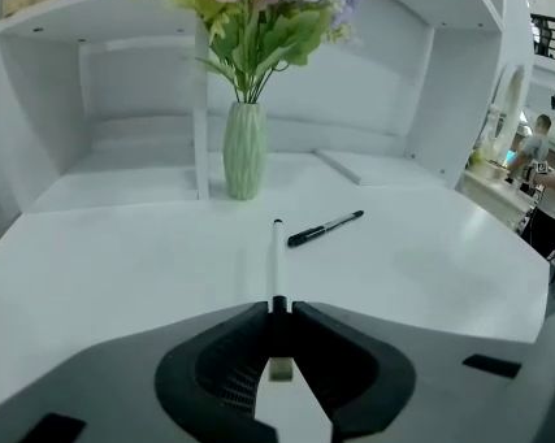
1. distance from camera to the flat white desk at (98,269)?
approximately 149 millimetres
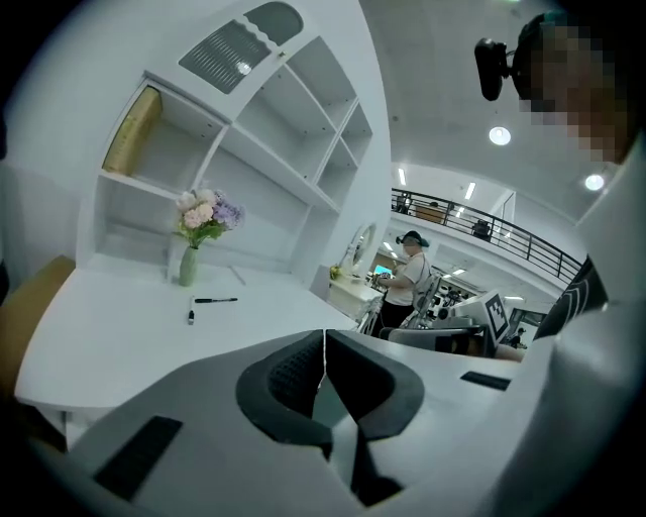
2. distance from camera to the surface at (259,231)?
approximately 834 millimetres
